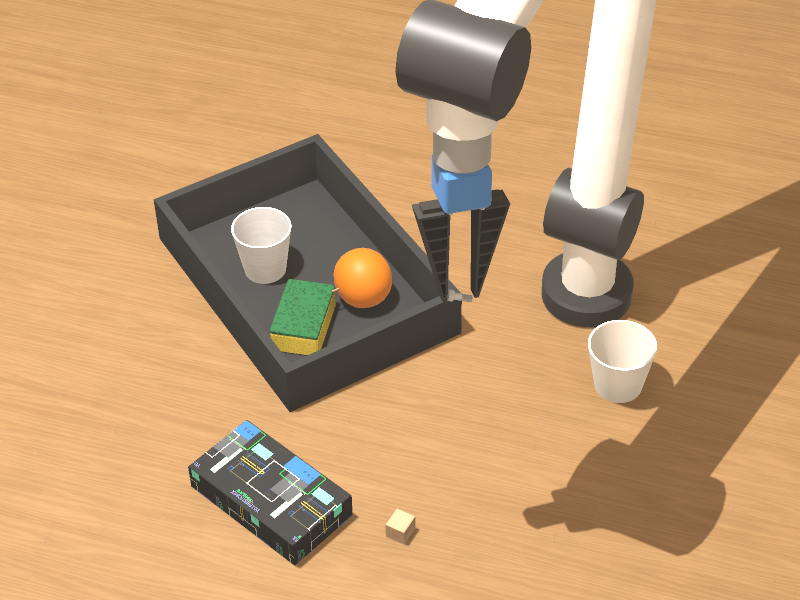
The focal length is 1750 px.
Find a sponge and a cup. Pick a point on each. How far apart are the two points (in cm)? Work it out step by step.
Sponge: at (303, 316), depth ≈ 229.7 cm
Cup: at (262, 243), depth ≈ 241.8 cm
Offset in the image plane ≈ 11.8 cm
Depth offset = 241.8 − 229.7 = 12.1 cm
Total distance = √(offset in the image plane² + depth offset²) = √(11.8² + 12.1²) = 16.9 cm
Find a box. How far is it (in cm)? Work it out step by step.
Location: (271, 491)
Opposite edges: (213, 446), (328, 534)
Size in pixels = √((328 − 213)² + (534 − 446)²) = 145 px
Real size ≈ 18.4 cm
Distance from the camera = focal length × real size ÷ size in pixels = 1750 × 18.4 ÷ 145 = 222.1 cm
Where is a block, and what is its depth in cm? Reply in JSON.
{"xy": [400, 526], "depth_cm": 207.6}
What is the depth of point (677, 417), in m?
2.220
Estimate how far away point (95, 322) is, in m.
2.353
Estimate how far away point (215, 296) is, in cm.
232.8
